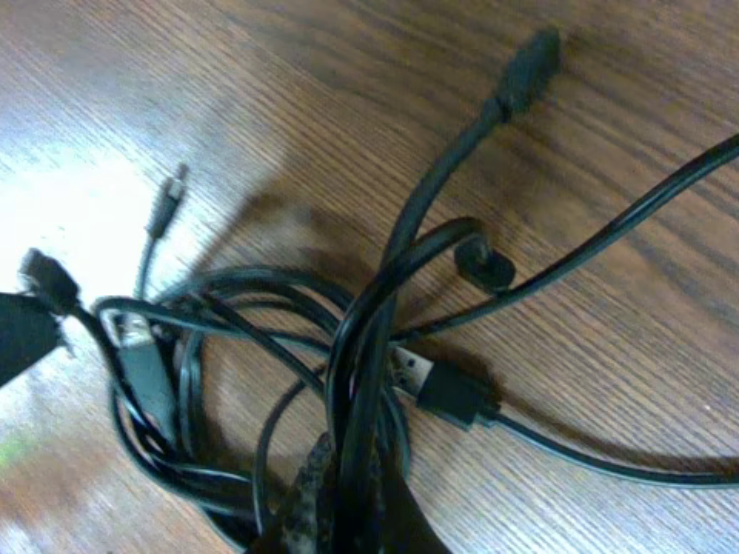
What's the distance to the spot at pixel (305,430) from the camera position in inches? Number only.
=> 7
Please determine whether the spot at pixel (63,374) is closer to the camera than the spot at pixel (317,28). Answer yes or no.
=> No
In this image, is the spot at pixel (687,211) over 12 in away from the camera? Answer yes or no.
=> No
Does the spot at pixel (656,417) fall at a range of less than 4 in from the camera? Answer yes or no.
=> No
